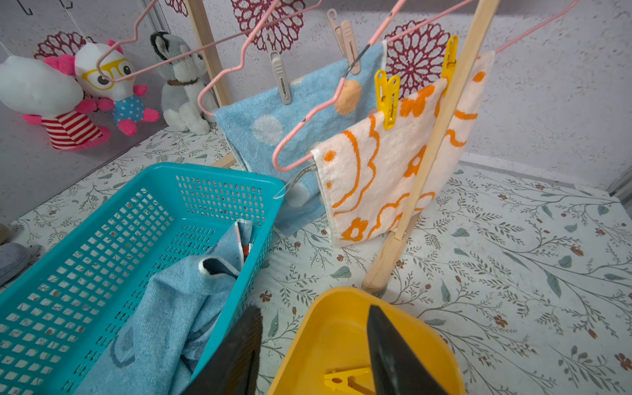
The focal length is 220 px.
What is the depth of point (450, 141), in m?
0.30
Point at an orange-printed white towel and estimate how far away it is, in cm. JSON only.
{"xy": [369, 159], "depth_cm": 25.8}
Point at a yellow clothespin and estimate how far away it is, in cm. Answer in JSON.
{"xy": [387, 87], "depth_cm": 21.4}
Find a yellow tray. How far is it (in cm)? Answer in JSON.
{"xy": [330, 344], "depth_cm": 28.4}
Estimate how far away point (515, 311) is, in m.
0.30
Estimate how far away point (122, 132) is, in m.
0.64
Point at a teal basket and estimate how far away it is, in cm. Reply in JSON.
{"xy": [69, 305], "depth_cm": 28.6}
